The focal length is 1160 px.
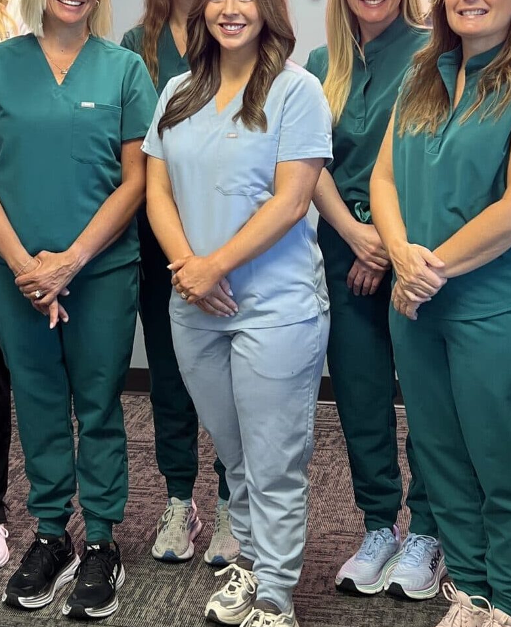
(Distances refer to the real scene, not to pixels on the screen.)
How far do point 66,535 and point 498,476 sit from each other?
3.59 ft

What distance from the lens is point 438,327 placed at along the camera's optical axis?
2.26 meters

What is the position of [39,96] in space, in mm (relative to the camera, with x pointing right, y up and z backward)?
(-458, 460, -2452)

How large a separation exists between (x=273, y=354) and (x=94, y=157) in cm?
59

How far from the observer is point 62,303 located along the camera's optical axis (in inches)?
102

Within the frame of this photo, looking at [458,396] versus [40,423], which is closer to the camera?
[458,396]

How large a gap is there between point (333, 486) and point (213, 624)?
91 centimetres

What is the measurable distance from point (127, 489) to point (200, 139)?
95 centimetres

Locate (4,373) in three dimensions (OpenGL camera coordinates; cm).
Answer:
(-62, -15, -289)

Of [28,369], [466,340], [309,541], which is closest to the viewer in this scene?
[466,340]

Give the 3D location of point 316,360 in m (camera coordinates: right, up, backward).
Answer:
(0.13, -0.09, -2.40)

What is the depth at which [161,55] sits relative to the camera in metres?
2.74

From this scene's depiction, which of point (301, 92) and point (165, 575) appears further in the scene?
point (165, 575)

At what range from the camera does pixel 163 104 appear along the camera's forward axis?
7.91 ft

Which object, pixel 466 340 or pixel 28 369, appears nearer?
pixel 466 340

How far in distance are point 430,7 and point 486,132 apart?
0.39 metres

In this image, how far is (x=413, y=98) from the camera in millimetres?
2251

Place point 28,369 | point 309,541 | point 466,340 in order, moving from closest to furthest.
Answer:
point 466,340, point 28,369, point 309,541

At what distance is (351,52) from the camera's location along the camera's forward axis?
99.9 inches

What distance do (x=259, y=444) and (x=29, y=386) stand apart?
57cm

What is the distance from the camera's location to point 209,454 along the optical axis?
12.0 ft

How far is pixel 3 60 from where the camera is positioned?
2.48 meters

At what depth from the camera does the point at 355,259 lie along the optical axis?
2569mm
